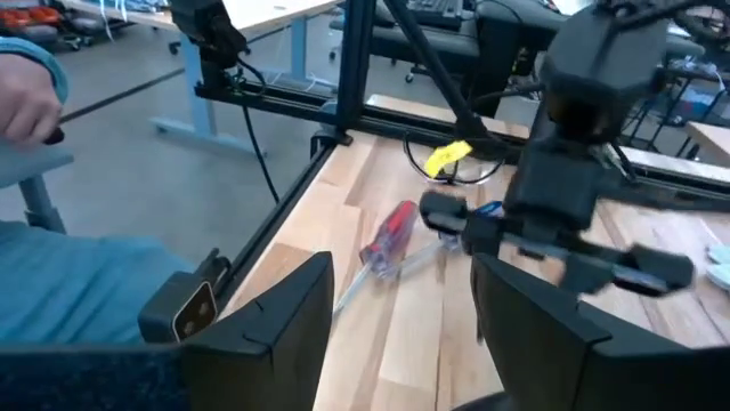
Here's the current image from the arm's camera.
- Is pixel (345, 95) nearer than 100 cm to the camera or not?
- yes
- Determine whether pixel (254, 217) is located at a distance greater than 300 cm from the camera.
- no
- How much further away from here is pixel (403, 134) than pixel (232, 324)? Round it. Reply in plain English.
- Around 54 cm deeper.
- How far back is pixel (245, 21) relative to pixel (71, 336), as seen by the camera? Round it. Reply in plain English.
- My estimate is 120 cm.
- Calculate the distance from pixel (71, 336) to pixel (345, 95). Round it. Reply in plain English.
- That's roughly 47 cm.
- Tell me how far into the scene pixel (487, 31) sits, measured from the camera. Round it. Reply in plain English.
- About 82 cm from the camera.
